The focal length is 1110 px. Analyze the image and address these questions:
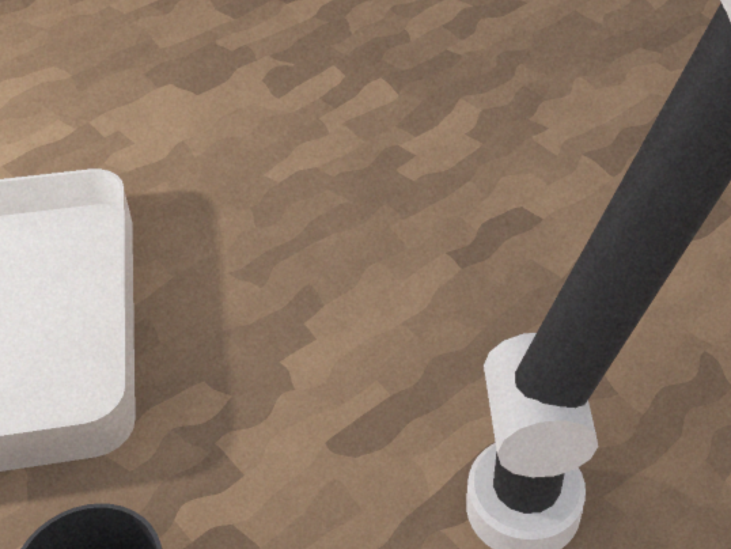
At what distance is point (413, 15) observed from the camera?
1220 mm

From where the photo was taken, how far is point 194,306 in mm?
941

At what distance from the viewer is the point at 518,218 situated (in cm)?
100.3

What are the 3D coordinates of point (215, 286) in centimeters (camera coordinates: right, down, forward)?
(-12.8, 1.0, 95.6)

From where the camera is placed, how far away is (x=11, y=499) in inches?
32.34

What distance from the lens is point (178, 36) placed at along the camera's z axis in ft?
3.94

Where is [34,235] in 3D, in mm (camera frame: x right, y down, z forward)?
(-292, -35, 997)

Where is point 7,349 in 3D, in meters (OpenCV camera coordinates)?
(-0.287, 0.060, 0.911)

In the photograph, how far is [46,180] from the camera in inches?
39.06

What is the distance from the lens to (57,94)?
3.727 feet

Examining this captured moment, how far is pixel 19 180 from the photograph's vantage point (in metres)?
0.99

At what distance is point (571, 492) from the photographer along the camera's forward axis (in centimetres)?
77.2
